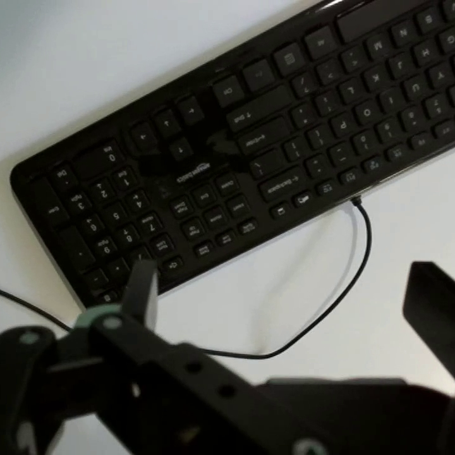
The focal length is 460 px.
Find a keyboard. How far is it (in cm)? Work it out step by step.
Pixel: (371, 83)
Opposite edges: (269, 30), (353, 196)
Size in the image = √((353 - 269)² + (196 - 30)²) = 186 px
Physical size ≈ 13.5 cm
Distance = focal length · physical size / size in the image = 460 · 13.5 / 186 = 33.4 cm
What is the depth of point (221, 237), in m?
0.351
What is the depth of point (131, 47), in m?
0.326
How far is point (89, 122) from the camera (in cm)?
34.0
